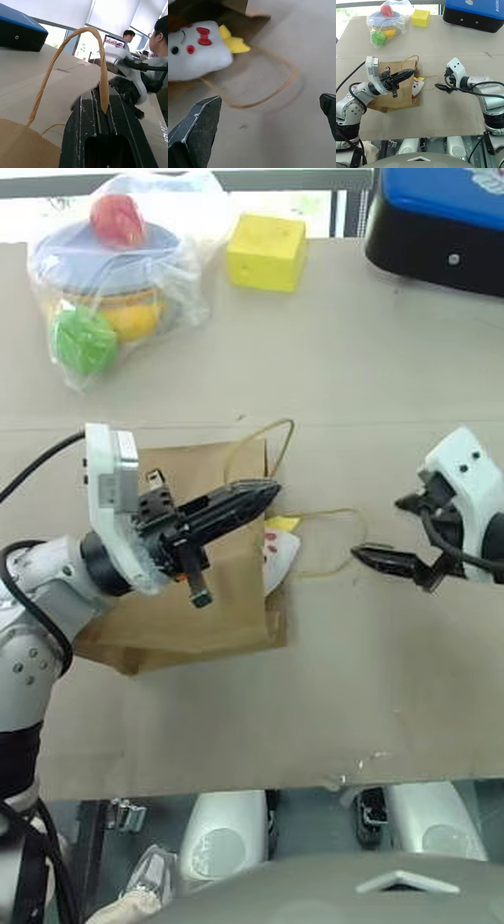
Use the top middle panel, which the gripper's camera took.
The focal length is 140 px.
Question: In this picture, how far from the camera is the spot at [170, 49]?
Answer: Approximately 155 mm

Question: Is it the case that the spot at [327, 100] lies farther from the camera than the spot at [196, 46]?
Answer: No

Question: Please report the distance between the lens and the white plush toy at [190, 52].
Answer: Approximately 157 mm

Question: How far does the camera sit from the spot at [241, 66]?
Answer: Approximately 183 mm

